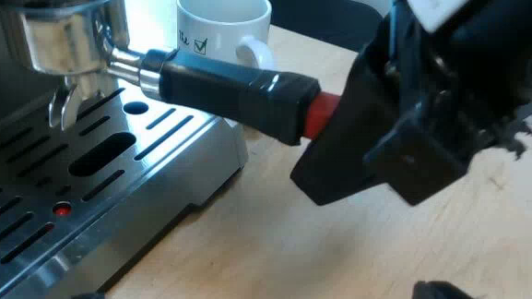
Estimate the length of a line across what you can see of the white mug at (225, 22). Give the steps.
Real size ≈ 7.6 cm
Edge pixels: (177, 16), (268, 29)
Size in pixels = √((268 - 177)² + (29 - 16)²) = 92 px
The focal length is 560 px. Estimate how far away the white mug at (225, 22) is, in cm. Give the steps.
Depth = focal length × real size / size in pixels = 560 × 7.6 / 92 = 46.3 cm
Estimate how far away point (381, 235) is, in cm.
41.6
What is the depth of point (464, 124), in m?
0.18
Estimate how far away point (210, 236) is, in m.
0.40
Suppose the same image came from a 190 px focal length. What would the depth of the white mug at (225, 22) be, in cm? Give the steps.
Depth = focal length × real size / size in pixels = 190 × 7.6 / 92 = 15.7 cm
